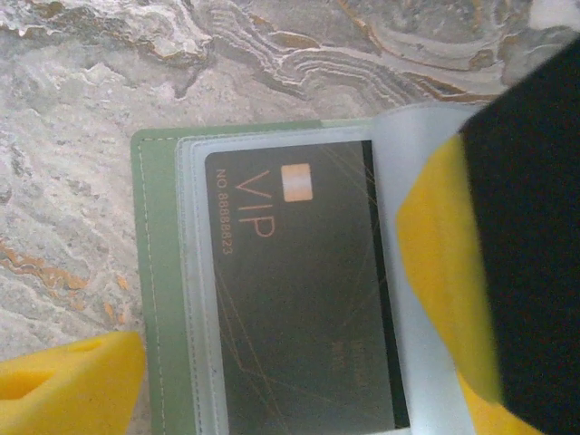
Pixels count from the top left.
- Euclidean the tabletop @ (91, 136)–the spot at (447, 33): 0.125 m
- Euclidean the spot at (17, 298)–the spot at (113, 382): 0.054 m
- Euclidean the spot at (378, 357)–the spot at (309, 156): 0.062 m
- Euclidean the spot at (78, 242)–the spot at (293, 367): 0.076 m
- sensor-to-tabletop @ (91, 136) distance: 0.114 m
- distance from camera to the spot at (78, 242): 0.110 m
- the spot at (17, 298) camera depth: 0.108 m
